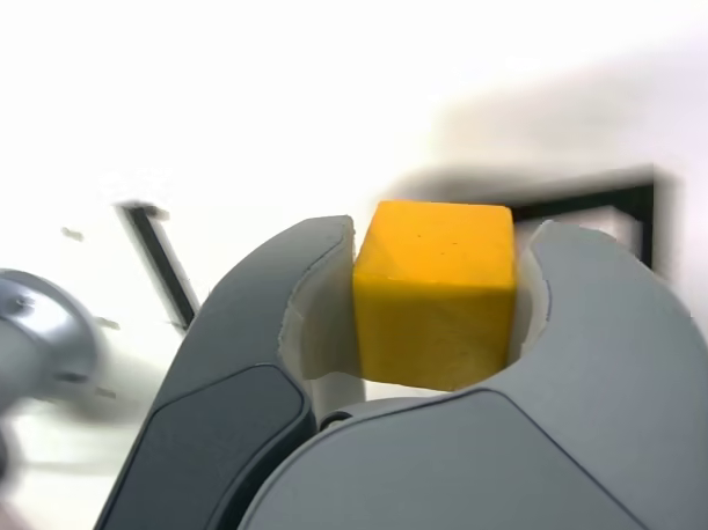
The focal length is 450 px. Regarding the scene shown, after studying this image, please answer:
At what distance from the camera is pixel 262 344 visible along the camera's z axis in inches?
3.11

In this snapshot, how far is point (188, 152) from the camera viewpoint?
0.242m

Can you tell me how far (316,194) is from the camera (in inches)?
9.54

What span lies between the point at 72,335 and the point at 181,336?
7.4 centimetres

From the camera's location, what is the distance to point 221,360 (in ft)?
0.251

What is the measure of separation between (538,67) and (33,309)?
0.328 metres

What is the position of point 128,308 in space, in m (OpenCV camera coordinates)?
(-0.151, 0.029, 0.301)

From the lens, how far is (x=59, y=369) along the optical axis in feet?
1.012

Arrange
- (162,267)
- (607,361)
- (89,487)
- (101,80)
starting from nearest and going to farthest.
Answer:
(607,361)
(101,80)
(162,267)
(89,487)

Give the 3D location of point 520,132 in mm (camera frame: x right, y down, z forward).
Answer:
(79, -63, 212)

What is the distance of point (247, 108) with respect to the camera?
0.742 feet

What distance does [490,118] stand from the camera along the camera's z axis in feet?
0.692

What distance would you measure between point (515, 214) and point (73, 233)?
0.857 feet

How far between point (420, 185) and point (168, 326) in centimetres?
19.2

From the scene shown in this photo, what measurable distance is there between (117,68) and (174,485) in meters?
0.231

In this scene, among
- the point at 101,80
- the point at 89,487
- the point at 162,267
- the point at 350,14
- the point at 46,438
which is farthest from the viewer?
the point at 89,487

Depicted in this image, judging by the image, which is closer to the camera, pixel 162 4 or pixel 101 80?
pixel 162 4

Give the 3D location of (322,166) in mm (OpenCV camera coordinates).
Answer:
(-16, -51, 234)

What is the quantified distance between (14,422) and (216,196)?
302 millimetres

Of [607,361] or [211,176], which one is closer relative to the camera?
[607,361]

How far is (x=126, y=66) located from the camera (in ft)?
0.740

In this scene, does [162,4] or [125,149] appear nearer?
[162,4]

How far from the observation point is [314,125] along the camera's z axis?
0.739 feet
